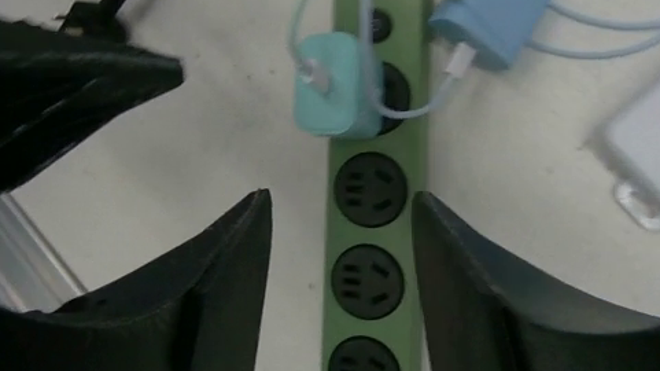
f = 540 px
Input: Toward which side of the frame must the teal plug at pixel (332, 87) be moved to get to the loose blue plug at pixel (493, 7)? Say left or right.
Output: right
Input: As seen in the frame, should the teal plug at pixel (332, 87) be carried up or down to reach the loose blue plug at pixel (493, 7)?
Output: up
